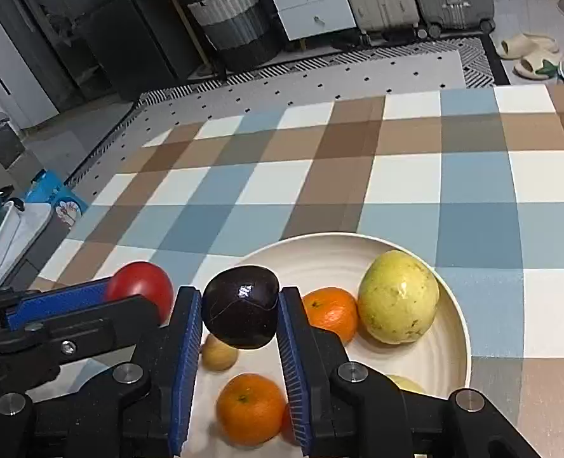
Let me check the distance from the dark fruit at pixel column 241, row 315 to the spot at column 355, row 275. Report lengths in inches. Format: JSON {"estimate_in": 6.4}
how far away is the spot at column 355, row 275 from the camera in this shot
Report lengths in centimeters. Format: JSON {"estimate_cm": 26.7}
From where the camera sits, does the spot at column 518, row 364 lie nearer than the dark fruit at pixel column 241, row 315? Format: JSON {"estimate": false}
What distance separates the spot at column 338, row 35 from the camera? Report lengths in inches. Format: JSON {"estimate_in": 65.7}
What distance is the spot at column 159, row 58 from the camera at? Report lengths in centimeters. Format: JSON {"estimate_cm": 192.3}
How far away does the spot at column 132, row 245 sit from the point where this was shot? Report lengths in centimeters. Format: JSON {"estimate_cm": 39.9}
